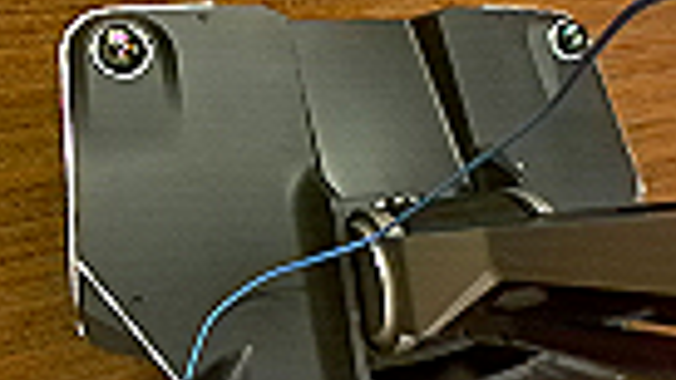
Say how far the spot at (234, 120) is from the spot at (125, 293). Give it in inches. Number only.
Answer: 7.2
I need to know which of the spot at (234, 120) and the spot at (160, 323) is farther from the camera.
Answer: spot at (234, 120)
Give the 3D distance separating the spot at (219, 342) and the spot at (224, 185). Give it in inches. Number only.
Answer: 5.5
